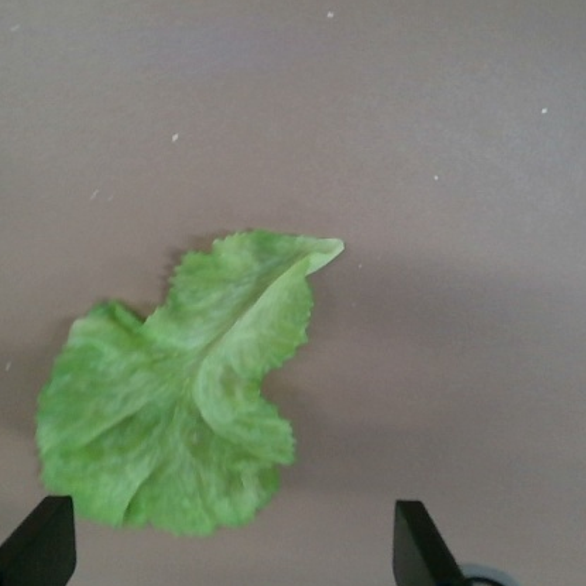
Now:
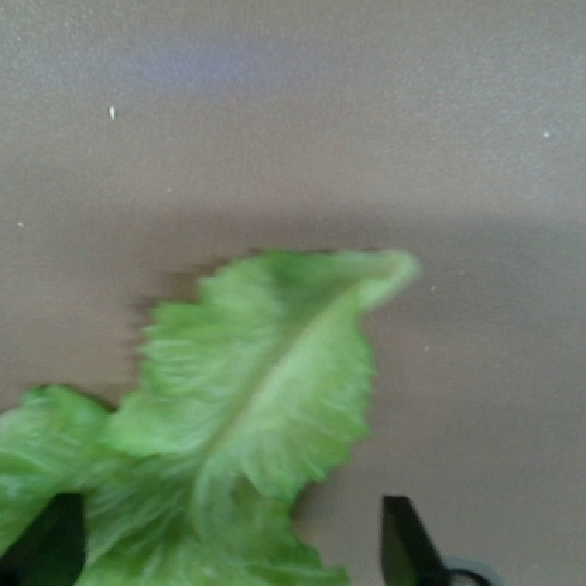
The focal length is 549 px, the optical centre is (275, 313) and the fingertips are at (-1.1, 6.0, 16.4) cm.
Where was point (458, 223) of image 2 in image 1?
[377, 226]
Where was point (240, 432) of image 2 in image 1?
[228, 340]
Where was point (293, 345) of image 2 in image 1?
[265, 291]
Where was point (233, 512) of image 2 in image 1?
[218, 390]
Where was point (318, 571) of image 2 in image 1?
[268, 432]
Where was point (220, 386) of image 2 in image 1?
[217, 310]
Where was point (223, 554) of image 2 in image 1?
[206, 425]
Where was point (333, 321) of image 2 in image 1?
[292, 275]
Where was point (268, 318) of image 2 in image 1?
[252, 272]
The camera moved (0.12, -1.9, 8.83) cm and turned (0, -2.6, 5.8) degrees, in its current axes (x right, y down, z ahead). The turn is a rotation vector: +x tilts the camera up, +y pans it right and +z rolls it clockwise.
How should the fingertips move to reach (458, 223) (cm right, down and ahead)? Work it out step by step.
In image 1: (377, 226)
Lens distortion: small
With the camera's turn undone = (377, 226) rotated by (0, 2.6, -5.8) degrees = (394, 214)
Shift in x = 394 - 458 = -64 px
Pixels from centre = 394 - 275 = 119 px
Depth = (focal length * move right - pixels from centre * move ahead) / shift = (549 * 0.12 - 119 * 8.83) / (-64) = (65.88 - 1050.77) / (-64) = -984.89 / (-64) = 15.4 cm
Right of the camera = (x - centre x) * depth / focal length = (458 - 275) * 15.4 / 549 = 5.1 cm
Down from the camera = (y - centre y) * depth / focal length = (223 - 313) * 15.4 / 549 = -2.5 cm
Offset = (right, down, depth) - fingertips = (5.1, -2.5, 15.4) - (-1.1, 6.0, 16.4) = (6.2, -8.5, -1.0) cm
Between the fingers? no
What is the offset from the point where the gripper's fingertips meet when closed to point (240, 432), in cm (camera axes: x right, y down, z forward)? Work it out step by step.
In image 1: (228, 340)
Lens distortion: small
With the camera's turn undone = (228, 340) rotated by (0, 2.6, -5.8) degrees = (256, 343)
Shift in y = 343 - 432 = -89 px
Pixels from centre = 343 - 313 = 30 px
Depth = (focal length * move down - pixels from centre * move ahead) / shift = (549 * (-1.9) - 30 * 8.83) / (-89) = (-1043.1 - 264.9) / (-89) = -1308 / (-89) = 14.7 cm
Right of the camera = (x - centre x) * depth / focal length = (240 - 275) * 14.7 / 549 = -0.9 cm
Down from the camera = (y - centre y) * depth / focal length = (432 - 313) * 14.7 / 549 = 3.2 cm
Offset = (right, down, depth) - fingertips = (-0.9, 3.2, 14.7) - (-1.1, 6.0, 16.4) = (0.2, -2.8, -1.7) cm
Between the fingers? no
